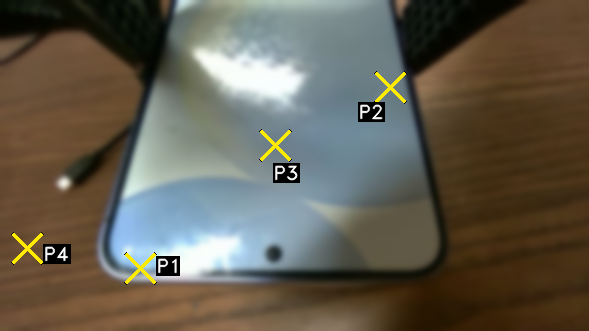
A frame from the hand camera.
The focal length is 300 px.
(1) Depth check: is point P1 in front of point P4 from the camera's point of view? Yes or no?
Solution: Yes
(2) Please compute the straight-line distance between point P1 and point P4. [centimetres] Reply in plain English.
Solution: Roughly 18.3 centimeters in a straight line.
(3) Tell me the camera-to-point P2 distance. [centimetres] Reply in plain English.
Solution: It's roughly 8.4 centimeters from the lens.
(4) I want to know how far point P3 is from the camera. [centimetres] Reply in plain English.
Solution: Approximately 7.7 centimeters.
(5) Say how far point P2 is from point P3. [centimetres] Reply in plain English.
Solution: I get 3.7 centimeters.
